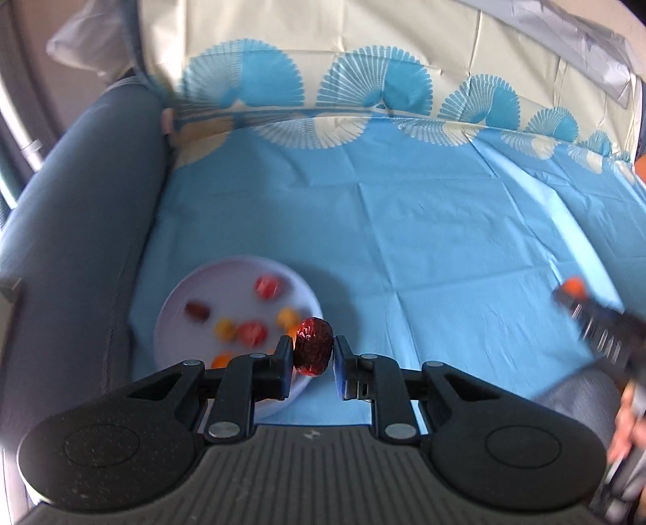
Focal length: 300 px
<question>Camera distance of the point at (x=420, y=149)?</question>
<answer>57.0 centimetres</answer>
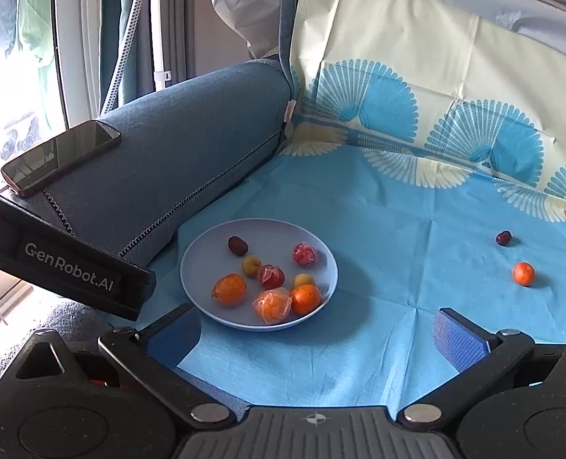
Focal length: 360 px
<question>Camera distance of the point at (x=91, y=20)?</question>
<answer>89.5 centimetres</answer>
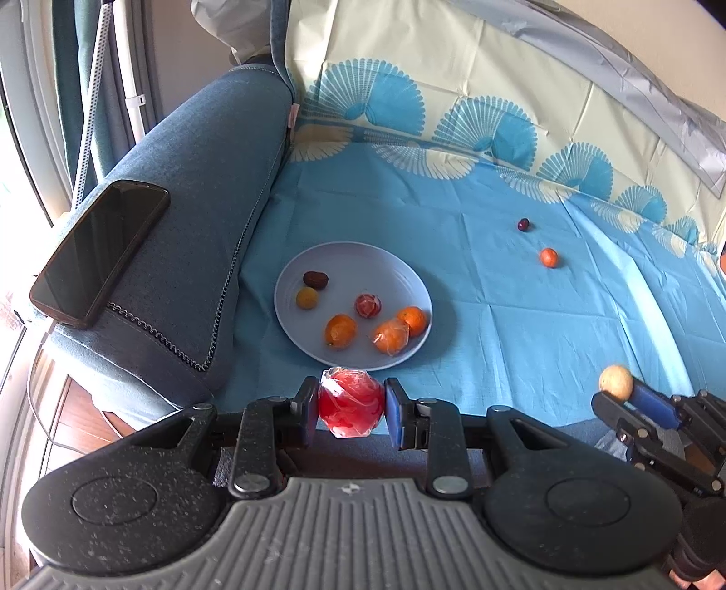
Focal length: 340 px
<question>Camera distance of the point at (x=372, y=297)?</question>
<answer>42.3 centimetres</answer>
